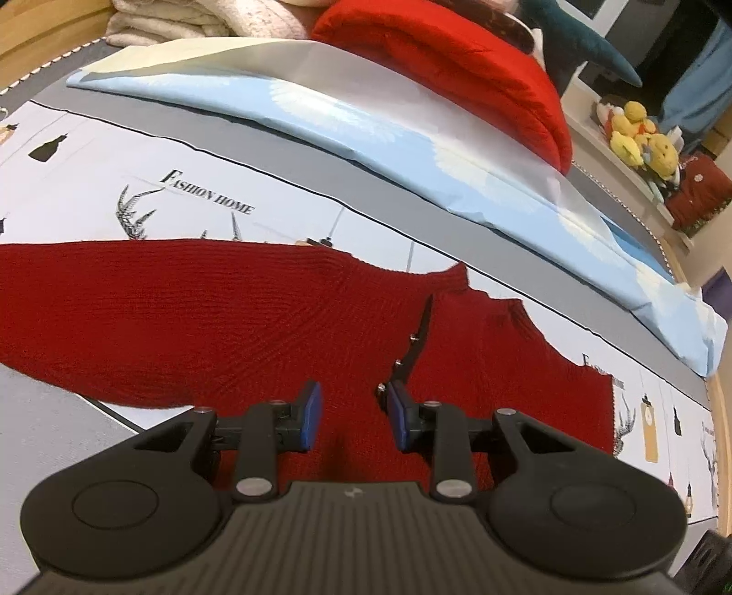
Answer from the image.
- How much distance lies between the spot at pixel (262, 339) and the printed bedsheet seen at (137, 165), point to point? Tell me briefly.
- Estimated: 29.5 centimetres.
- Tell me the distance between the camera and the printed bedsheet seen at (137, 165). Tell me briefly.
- Looks like 34.1 centimetres.
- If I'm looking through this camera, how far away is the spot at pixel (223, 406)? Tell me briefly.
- Looks like 23.9 centimetres.
